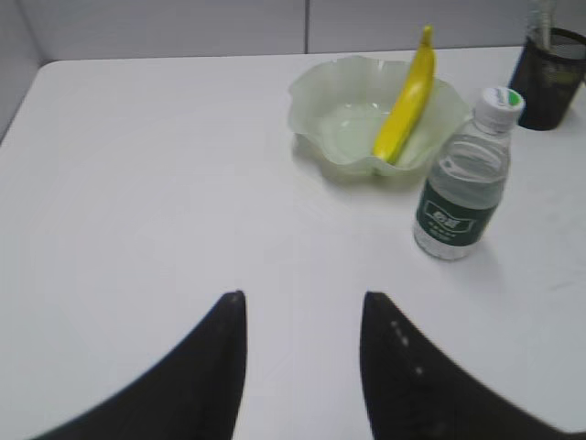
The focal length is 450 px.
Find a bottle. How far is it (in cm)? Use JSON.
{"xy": [464, 183], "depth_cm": 37.1}
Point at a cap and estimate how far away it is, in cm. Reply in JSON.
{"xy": [499, 107], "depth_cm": 32.8}
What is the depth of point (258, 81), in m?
0.65
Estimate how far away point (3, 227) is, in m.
0.45
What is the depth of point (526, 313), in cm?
40.3
